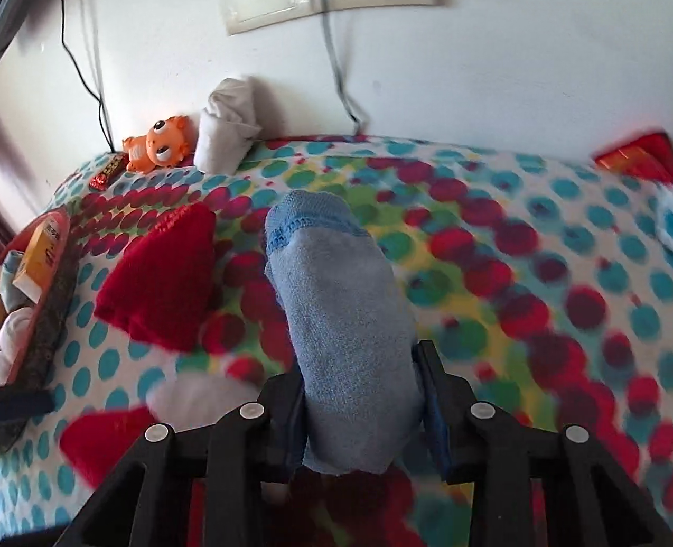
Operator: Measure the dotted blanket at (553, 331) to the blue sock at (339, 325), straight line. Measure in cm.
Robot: 11.1 centimeters
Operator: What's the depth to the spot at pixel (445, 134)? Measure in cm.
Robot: 23.6 centimeters
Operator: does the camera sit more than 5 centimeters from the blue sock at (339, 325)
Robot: Yes
